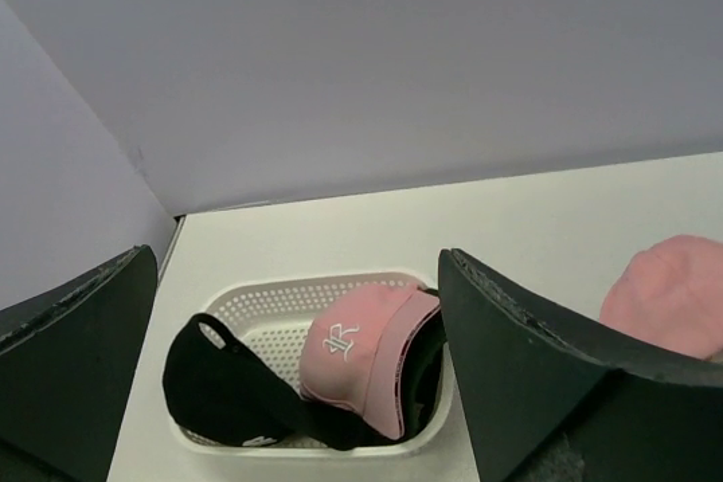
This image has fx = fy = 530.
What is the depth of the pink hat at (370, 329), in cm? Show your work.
Real size ≈ 15.1 cm
Edges: (348, 409), (383, 285)
Size in the image = √((383 − 348)² + (409 − 285)²) = 129 px
Depth = focal length × real size / size in the image = 530 × 15.1 / 129 = 62.0 cm
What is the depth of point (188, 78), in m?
0.821
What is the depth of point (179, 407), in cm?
60.0
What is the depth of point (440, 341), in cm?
52.2
